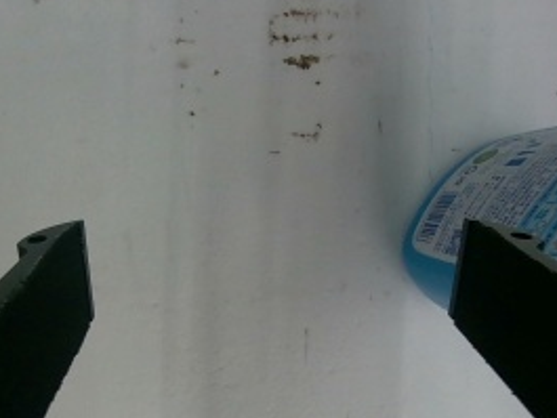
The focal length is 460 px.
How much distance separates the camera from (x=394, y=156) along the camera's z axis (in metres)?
0.225

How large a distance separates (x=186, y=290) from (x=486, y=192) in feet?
0.430

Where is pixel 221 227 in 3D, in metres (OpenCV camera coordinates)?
(-0.026, 0.009, 0.208)

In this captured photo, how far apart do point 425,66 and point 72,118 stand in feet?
0.545

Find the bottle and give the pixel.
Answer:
(553, 194)

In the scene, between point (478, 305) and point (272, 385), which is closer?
point (478, 305)

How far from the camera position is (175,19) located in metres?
0.202

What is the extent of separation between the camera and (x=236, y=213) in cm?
21.0

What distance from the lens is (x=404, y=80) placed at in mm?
226

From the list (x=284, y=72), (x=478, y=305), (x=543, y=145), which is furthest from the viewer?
(x=284, y=72)

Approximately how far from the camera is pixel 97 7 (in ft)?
0.638

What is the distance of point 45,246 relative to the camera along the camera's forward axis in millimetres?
80

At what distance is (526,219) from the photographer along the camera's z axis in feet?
0.524

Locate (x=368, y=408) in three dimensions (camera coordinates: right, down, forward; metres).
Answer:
(0.043, 0.097, 0.226)

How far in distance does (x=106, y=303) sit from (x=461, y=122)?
0.188 meters

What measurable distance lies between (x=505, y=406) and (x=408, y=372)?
54 mm

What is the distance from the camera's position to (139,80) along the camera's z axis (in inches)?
7.84

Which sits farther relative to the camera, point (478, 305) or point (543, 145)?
point (543, 145)
